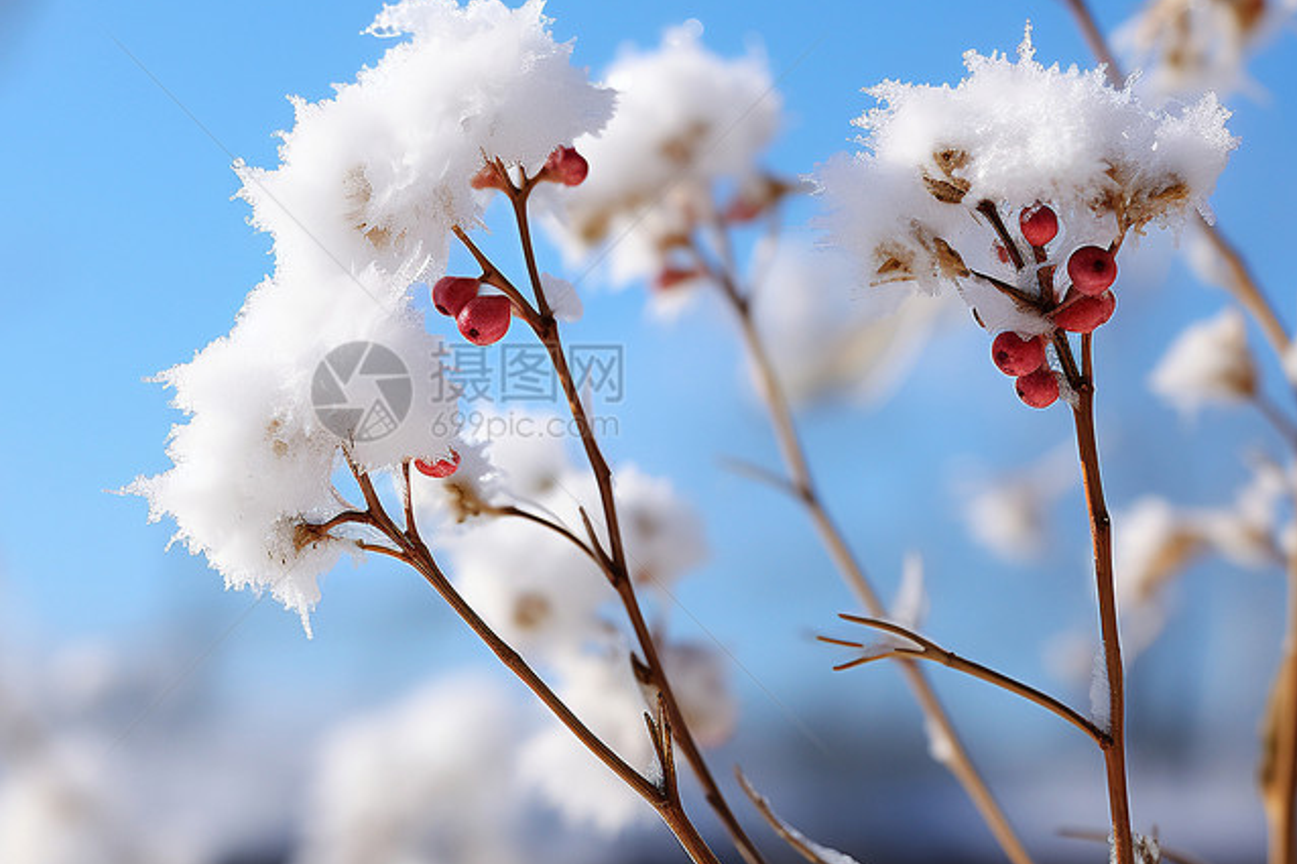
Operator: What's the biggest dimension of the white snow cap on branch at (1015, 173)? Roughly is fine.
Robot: about 62 millimetres
